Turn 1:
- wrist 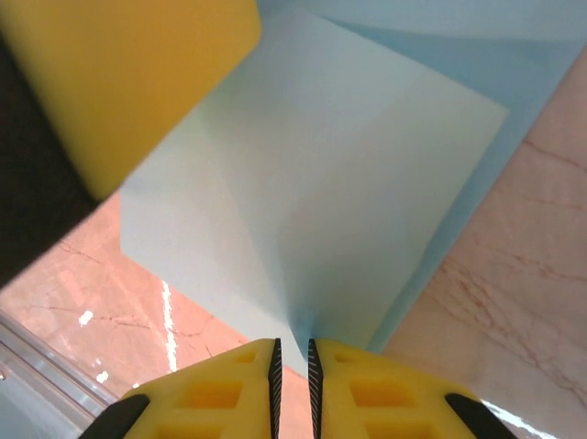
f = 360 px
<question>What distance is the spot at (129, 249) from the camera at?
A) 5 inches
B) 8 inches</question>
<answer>A) 5 inches</answer>
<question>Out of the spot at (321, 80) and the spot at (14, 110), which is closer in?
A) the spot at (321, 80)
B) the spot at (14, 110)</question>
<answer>B) the spot at (14, 110)</answer>
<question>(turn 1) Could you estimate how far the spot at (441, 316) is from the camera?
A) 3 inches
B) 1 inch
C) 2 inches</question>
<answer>A) 3 inches</answer>
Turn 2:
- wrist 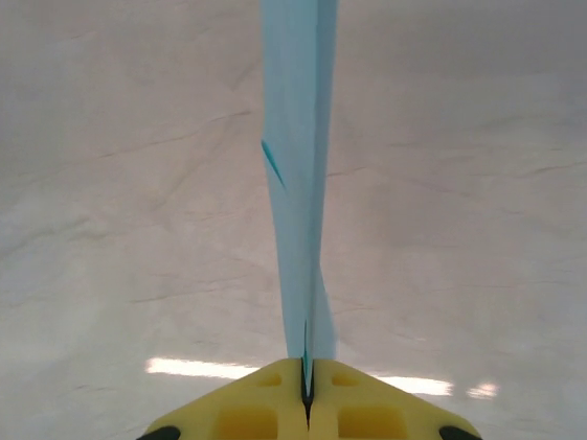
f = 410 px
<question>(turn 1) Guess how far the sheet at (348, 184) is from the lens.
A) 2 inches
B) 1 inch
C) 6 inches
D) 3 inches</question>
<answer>D) 3 inches</answer>
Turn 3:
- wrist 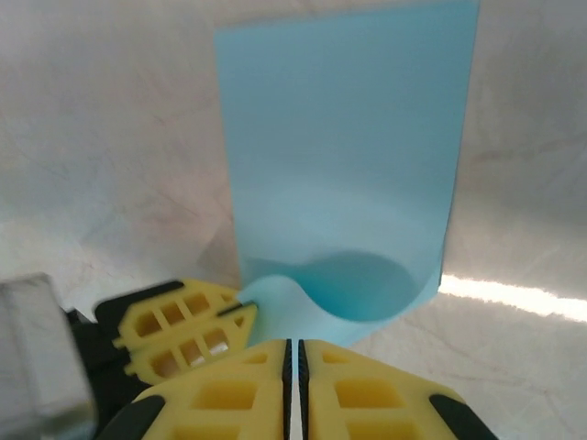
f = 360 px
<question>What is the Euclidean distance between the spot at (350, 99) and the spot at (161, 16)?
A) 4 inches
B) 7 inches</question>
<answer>A) 4 inches</answer>
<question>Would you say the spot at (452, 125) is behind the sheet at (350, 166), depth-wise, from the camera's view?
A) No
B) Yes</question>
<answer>A) No</answer>
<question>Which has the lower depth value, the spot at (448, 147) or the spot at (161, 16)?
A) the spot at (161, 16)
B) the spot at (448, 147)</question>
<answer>B) the spot at (448, 147)</answer>
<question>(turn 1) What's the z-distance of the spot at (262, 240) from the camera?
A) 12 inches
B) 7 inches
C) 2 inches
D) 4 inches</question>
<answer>D) 4 inches</answer>
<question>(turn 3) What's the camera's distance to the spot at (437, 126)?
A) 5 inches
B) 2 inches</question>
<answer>A) 5 inches</answer>
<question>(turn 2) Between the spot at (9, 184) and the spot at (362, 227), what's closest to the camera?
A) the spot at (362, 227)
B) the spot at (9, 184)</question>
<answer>A) the spot at (362, 227)</answer>
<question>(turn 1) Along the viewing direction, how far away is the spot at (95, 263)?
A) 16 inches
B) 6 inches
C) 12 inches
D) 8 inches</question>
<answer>B) 6 inches</answer>
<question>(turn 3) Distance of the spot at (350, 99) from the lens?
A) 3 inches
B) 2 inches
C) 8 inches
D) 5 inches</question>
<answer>D) 5 inches</answer>
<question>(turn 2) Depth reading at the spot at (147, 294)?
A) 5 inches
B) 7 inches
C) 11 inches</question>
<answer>C) 11 inches</answer>
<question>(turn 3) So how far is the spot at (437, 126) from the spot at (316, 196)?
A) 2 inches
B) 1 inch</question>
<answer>A) 2 inches</answer>
